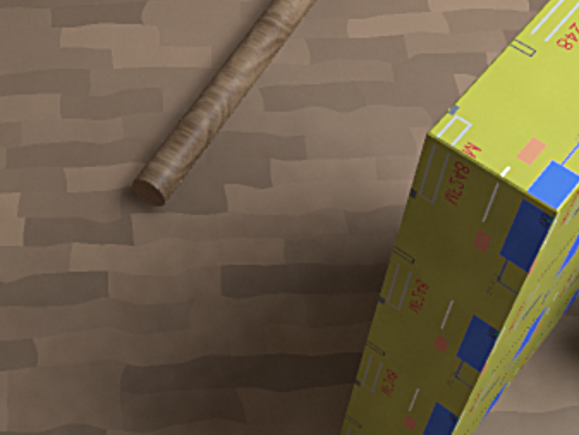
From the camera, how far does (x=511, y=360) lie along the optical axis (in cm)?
64.7

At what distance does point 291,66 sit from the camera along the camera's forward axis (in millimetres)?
858

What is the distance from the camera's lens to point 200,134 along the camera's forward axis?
790 millimetres

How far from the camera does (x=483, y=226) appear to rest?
481 millimetres

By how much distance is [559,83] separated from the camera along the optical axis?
1.579ft

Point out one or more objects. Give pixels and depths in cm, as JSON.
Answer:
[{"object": "hammer", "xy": [277, 23], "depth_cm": 84.6}]
